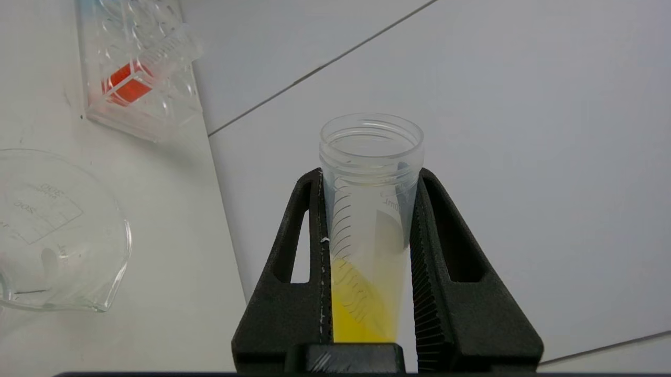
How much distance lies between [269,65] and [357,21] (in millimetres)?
136

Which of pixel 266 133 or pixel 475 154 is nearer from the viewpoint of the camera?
pixel 475 154

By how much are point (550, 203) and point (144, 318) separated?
38.0 cm

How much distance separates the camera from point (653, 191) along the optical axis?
11.43 inches

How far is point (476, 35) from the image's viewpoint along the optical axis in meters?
0.377

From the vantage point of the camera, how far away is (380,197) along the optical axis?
90 mm

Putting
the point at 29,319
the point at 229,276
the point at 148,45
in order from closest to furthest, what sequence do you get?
the point at 29,319 < the point at 148,45 < the point at 229,276

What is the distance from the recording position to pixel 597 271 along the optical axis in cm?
29.6

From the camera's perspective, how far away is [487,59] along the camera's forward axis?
0.368 meters

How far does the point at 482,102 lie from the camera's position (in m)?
0.361

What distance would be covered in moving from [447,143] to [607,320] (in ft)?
0.697

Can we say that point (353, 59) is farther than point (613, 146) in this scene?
Yes

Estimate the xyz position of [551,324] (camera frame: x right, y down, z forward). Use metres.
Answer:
(0.191, 0.118, 0.303)

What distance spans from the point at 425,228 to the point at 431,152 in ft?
1.004

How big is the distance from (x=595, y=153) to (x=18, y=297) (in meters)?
0.467

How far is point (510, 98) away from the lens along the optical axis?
0.351 m

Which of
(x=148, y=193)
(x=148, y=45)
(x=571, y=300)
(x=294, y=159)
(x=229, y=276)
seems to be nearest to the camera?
(x=571, y=300)

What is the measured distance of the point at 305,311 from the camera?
0.063 meters

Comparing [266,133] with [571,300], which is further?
[266,133]

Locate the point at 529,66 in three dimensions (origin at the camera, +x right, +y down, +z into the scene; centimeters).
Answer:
(19.7, -13.0, 34.9)

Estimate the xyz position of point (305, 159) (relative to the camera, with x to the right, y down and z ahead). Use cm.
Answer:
(-4.2, -4.2, 43.4)

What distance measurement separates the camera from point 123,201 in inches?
12.64

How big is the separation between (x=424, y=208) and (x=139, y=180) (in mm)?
348
